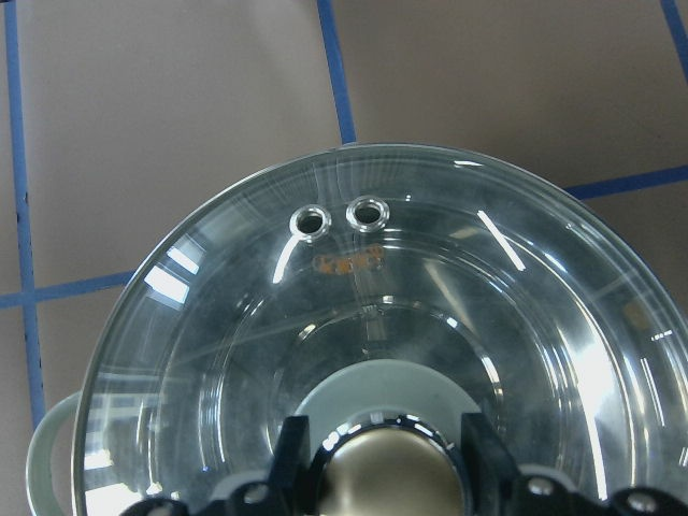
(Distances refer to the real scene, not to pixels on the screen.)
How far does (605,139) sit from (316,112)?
200 millimetres

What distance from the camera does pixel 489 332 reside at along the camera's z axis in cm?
23.6

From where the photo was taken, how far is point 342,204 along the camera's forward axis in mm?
227

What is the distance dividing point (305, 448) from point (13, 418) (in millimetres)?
302

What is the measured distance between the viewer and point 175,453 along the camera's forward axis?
22.3 cm

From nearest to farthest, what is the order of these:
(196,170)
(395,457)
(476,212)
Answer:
(395,457), (476,212), (196,170)

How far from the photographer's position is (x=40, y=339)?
34.7 cm

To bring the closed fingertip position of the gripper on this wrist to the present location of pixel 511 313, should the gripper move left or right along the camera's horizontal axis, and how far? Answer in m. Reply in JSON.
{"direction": "right", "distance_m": 0.063}

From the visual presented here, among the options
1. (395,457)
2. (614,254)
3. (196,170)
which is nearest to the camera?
(395,457)

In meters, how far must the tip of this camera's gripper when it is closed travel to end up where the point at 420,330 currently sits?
0.09

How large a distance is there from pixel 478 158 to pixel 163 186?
23.8cm

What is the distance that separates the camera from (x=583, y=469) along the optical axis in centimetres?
21.8

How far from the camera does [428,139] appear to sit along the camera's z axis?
346mm

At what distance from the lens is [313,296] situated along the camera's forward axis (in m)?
0.24

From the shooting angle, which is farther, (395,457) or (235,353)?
(235,353)

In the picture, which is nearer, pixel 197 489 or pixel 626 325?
pixel 626 325

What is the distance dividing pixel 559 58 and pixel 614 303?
8.58 inches

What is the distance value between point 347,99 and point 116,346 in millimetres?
229

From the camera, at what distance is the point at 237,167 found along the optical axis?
1.160 ft

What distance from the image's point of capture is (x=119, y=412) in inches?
8.33

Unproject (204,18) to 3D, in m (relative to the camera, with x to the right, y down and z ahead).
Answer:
(-0.110, -0.178, 0.373)

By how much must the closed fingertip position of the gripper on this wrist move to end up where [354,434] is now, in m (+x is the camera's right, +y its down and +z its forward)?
(-0.010, -0.010, -0.022)

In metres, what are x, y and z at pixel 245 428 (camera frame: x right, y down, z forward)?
(-0.050, 0.082, 0.235)

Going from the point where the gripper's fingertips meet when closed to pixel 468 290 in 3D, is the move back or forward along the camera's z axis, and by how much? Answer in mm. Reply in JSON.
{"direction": "forward", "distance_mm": 74}

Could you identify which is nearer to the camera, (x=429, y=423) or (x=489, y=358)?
(x=429, y=423)

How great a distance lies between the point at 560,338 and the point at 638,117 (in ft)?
0.67

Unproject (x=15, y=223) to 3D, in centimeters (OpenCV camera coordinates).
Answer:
(-24.5, -2.3, 36.1)
